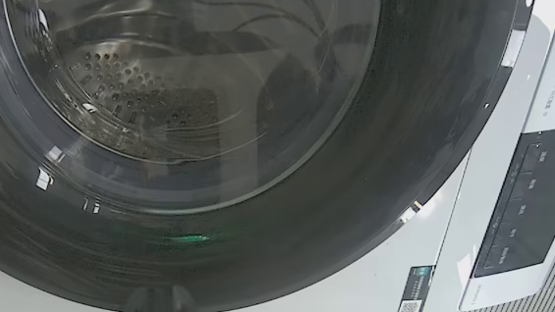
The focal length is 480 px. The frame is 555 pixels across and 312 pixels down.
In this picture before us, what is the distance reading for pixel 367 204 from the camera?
0.424 m

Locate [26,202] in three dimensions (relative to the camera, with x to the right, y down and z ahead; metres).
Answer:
(-0.217, 0.036, 0.386)

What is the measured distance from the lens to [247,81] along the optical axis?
0.437 metres

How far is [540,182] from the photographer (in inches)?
19.93

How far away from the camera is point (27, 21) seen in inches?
15.48

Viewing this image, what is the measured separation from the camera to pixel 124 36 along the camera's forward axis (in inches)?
16.44

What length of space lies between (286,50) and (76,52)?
0.587ft

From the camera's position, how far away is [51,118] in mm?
418

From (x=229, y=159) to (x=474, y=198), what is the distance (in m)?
0.229

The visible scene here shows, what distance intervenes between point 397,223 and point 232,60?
0.195 m

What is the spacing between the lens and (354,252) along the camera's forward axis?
0.431 meters

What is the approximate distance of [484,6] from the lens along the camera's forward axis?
375mm

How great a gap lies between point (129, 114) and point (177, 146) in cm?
5.3

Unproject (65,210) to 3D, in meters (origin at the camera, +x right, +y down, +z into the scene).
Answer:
(-0.187, 0.046, 0.403)

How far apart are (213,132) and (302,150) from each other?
8.2 cm

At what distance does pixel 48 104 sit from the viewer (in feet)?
1.364

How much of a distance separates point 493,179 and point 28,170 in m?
0.418

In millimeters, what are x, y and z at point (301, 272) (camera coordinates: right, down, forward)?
(24, 106, 439)
